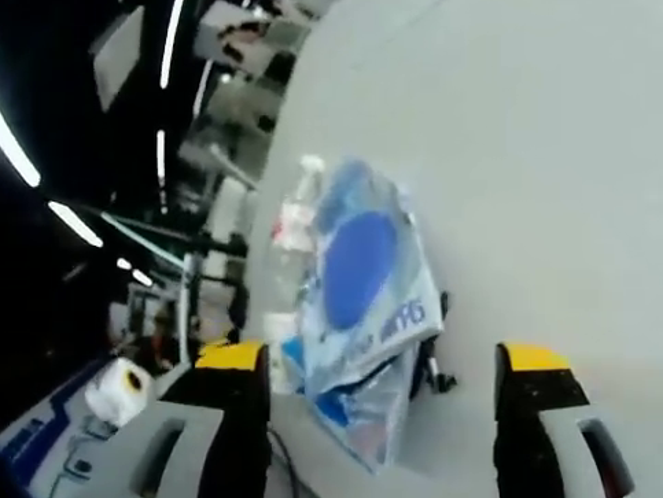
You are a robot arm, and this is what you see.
Question: From where the camera sits, does the surface at (615, 270) lie nearer than the blue packets at (360, 265)?
Answer: Yes.

Question: How far away does the bottle at (298, 217) sit from the point where this was shot?
Answer: 0.325m.

Question: Tell which is farther away: the surface at (523, 335) or the surface at (261, 44).
Answer: The surface at (261, 44).

Question: Which is closer to where the photo was taken from, the surface at (464, 13) or the surface at (298, 446)?
Answer: The surface at (464, 13).

Question: Is the surface at (280, 338) farther from the camera than the surface at (243, 150), or is it the other way around?
Answer: The surface at (243, 150).

